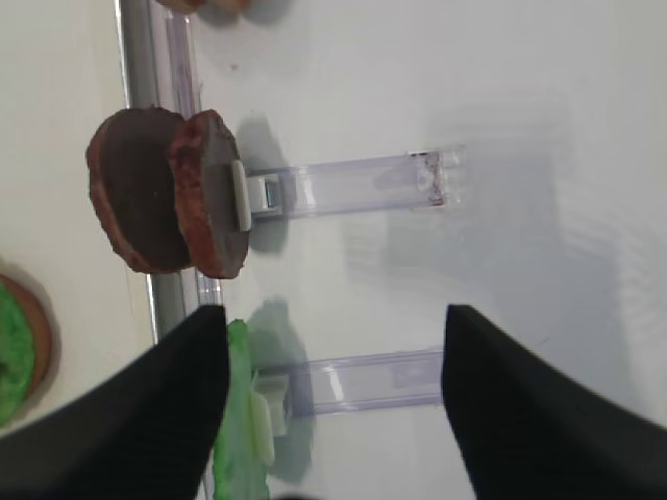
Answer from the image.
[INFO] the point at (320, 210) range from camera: 32.4 cm
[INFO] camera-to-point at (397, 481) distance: 33.1 cm
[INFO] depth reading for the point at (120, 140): 25.2 cm
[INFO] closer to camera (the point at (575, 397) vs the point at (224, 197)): The point at (575, 397)
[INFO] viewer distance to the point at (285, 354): 33.1 cm
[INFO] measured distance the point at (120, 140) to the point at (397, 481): 26.5 cm
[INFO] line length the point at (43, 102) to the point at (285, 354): 22.6 cm
